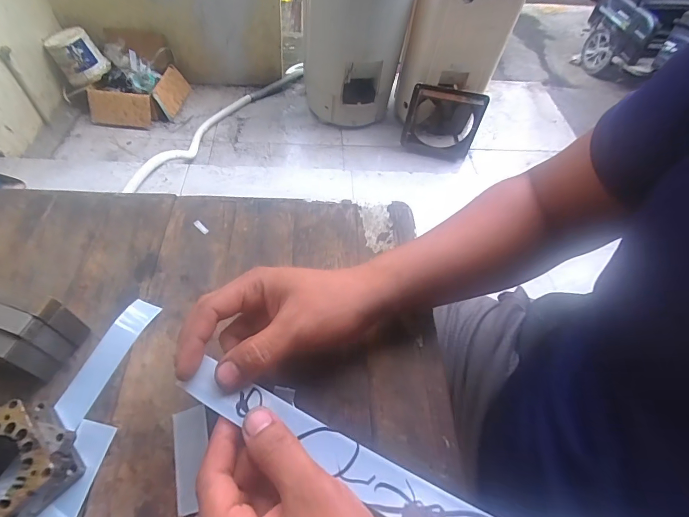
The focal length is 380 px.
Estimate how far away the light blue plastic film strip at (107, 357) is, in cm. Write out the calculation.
Edge pixels: (147, 302), (61, 423)
Physical size: about 13.0 cm
Apparent size = sqrt((147 - 61)^2 + (423 - 302)^2) = 148 px
Distance from the camera = focal length * physical size / apparent size = 380 * 13.0 / 148 = 33.4 cm
